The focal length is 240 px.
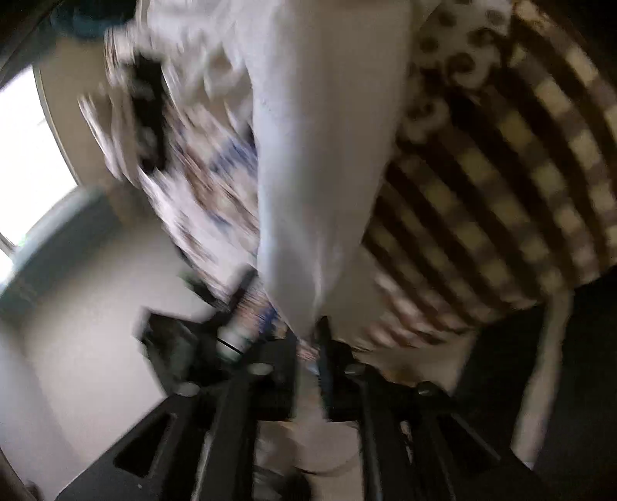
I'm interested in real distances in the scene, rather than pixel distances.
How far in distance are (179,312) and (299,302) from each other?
7.223ft

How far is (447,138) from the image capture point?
8.2 centimetres

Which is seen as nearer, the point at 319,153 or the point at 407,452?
the point at 407,452

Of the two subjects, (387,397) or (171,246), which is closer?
(387,397)

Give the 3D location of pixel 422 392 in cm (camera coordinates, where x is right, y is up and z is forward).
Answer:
(3.8, -4.3, 6.1)

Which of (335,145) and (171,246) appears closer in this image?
(335,145)

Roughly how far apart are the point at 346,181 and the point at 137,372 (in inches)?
93.41

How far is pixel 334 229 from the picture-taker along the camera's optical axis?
0.09 metres

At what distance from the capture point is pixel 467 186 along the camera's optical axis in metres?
0.09

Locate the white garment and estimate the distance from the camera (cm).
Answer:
(324, 162), 7.7 cm

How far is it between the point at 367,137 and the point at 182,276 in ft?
7.58

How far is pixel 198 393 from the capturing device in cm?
6.0

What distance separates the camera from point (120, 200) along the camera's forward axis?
166.3 cm

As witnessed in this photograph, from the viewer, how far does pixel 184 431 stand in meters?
0.04

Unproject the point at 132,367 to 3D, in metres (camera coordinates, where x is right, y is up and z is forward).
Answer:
(-1.572, -0.974, 1.558)

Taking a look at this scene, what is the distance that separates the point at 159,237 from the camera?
2.10m

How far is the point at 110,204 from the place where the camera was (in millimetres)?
1584

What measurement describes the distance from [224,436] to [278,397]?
26 millimetres

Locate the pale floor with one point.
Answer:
(77, 308)
